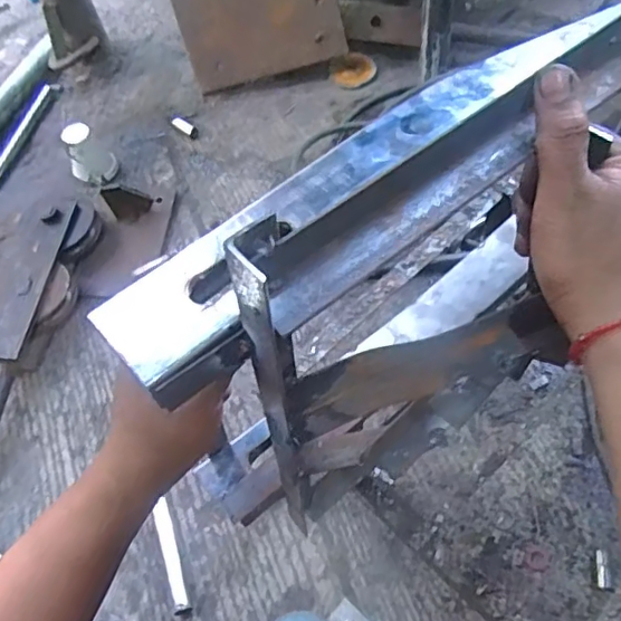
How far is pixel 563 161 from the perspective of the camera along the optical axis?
29.4cm

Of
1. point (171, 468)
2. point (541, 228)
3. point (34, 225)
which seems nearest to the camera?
point (541, 228)

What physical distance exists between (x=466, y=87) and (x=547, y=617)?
644mm

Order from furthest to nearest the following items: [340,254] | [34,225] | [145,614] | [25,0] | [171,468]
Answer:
1. [25,0]
2. [34,225]
3. [145,614]
4. [171,468]
5. [340,254]

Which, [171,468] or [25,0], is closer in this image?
[171,468]

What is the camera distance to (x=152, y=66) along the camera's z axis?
1.338m

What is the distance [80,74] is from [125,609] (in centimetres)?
104.0

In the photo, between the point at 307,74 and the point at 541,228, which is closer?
the point at 541,228

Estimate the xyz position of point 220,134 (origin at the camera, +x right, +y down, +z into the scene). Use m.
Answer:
(-0.168, -0.335, 1.239)

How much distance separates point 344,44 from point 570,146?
1033 millimetres

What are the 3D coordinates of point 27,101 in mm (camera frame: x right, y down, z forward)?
(-563, -418, 1329)

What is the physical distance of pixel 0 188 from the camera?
1253 millimetres

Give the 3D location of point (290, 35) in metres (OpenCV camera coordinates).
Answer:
(-0.034, -0.524, 1.235)

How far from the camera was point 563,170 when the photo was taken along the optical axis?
0.966 ft

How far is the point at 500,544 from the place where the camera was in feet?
2.547

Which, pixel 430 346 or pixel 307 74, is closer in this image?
pixel 430 346

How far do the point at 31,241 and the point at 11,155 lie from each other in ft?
1.133

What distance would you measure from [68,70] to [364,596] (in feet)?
3.785

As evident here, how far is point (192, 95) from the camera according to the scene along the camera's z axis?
4.266 ft

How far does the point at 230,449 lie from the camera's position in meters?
0.514

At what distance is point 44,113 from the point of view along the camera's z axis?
133.5 centimetres

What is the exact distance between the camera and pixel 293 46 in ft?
4.071

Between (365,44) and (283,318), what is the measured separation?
1.150 meters
